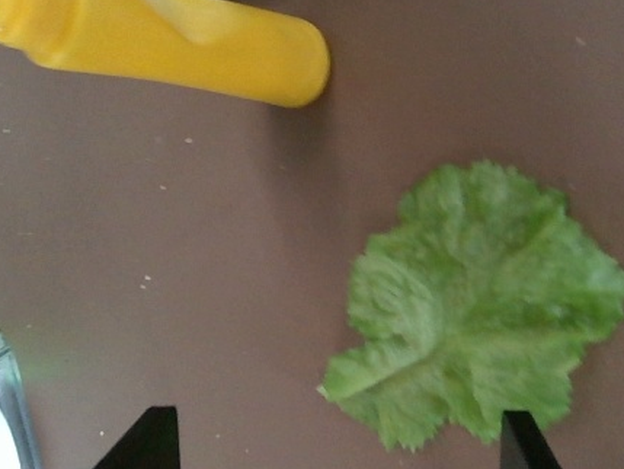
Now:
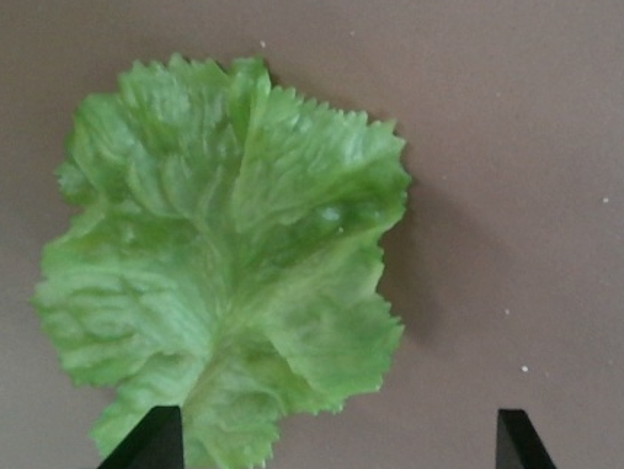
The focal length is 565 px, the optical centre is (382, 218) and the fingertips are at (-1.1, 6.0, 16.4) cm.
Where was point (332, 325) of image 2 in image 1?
[524, 380]
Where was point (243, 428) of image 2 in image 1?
[414, 417]
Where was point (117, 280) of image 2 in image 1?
[402, 277]
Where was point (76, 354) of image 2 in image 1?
[359, 307]
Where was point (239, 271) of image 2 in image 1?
[475, 313]
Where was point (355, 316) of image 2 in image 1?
[544, 383]
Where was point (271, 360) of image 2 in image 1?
[459, 382]
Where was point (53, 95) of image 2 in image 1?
[425, 151]
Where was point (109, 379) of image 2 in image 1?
[366, 333]
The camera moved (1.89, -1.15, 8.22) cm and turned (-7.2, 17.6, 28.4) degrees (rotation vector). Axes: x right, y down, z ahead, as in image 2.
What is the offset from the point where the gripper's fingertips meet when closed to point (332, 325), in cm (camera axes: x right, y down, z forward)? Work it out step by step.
Same point in image 1: (524, 380)
Lens distortion: small
Corrected for the turn = (524, 380) rotated by (7.2, -17.6, -28.4) degrees = (392, 262)
Shift in y = 262 - 325 = -63 px
Pixels from centre = 262 - 218 = 44 px
Depth = (focal length · move down - pixels from centre · move ahead) / shift = (565 · (-1.15) - 44 · 8.22) / (-63) = (-649.75 - 361.68) / (-63) = -1011.43 / (-63) = 16.1 cm
Right of the camera = (x - centre x) · depth / focal length = (332 - 382) · 16.1 / 565 = -1.4 cm
Down from the camera = (y - centre y) · depth / focal length = (325 - 218) · 16.1 / 565 = 3.0 cm
Offset = (right, down, depth) - fingertips = (-1.4, 3.0, 16.1) - (-1.1, 6.0, 16.4) = (-0.3, -3.0, -0.3) cm
Would closing now pinch that exact spot? no
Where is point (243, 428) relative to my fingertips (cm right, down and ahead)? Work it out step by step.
Same point in image 1: (414, 417)
Lens distortion: small
Corrected for the turn = (414, 417) rotated by (7.2, -17.6, -28.4) degrees = (319, 347)
Shift in y = 347 - 428 = -81 px
Pixels from centre = 347 - 218 = 129 px
Depth = (focal length · move down - pixels from centre · move ahead) / shift = (565 · (-1.15) - 129 · 8.22) / (-81) = (-649.75 - 1060.38) / (-81) = -1710.13 / (-81) = 21.1 cm
Right of the camera = (x - centre x) · depth / focal length = (243 - 382) · 21.1 / 565 = -5.2 cm
Down from the camera = (y - centre y) · depth / focal length = (428 - 218) · 21.1 / 565 = 7.8 cm
Offset = (right, down, depth) - fingertips = (-5.2, 7.8, 21.1) - (-1.1, 6.0, 16.4) = (-4.1, 1.8, 4.7) cm
Would closing now pinch that exact spot? no
